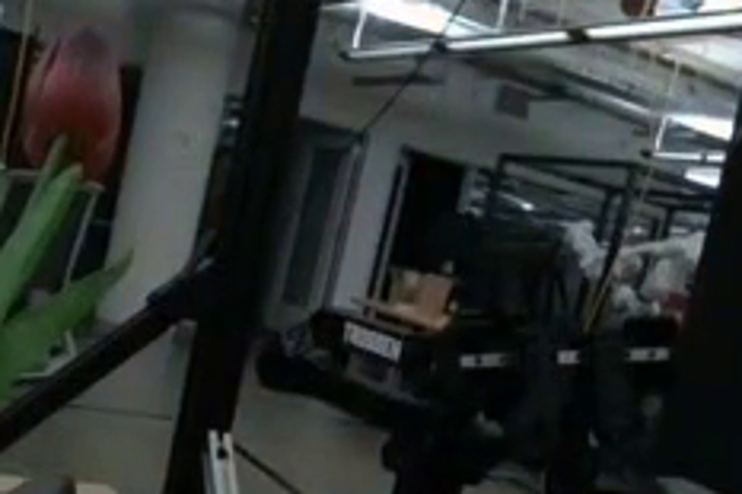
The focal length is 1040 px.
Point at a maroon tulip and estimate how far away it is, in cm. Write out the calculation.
Location: (71, 90)
Edges: (26, 99), (118, 107)
Span in the image = √((118 − 26)² + (107 − 99)²) = 92 px
Physical span ≈ 3.5 cm
Depth = focal length × physical span ÷ span in the image = 1040 × 3.5 ÷ 92 = 39.6 cm
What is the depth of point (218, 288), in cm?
78.3
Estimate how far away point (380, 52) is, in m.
4.97
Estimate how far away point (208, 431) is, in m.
0.80
